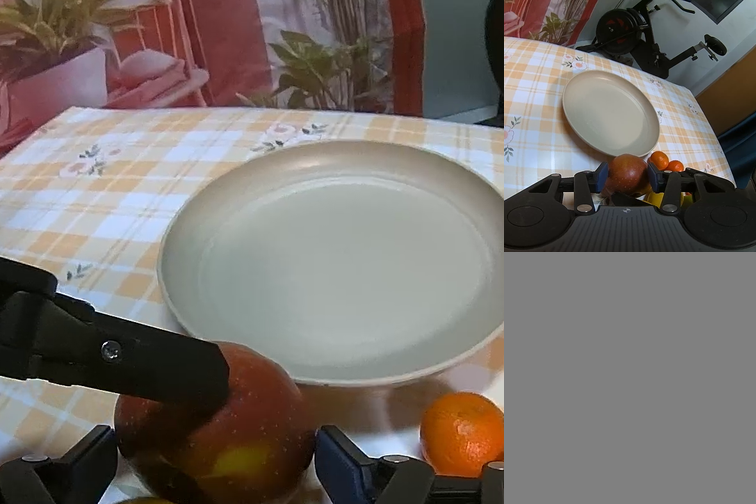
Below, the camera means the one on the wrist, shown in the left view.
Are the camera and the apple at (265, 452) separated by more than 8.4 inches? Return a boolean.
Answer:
false
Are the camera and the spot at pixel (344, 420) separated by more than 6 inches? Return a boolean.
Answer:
true
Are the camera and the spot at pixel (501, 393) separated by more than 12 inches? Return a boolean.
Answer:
false
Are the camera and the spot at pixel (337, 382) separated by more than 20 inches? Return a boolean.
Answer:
false
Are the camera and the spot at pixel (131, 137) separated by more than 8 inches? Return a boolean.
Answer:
true
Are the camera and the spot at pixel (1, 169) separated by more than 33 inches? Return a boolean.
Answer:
false
